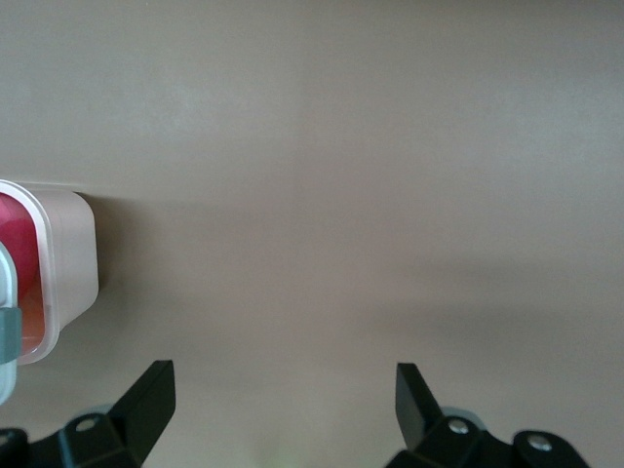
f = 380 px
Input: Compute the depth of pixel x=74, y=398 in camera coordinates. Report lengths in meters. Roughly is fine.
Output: Looks like 0.64 meters.
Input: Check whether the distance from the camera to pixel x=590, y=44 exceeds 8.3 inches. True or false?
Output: True.
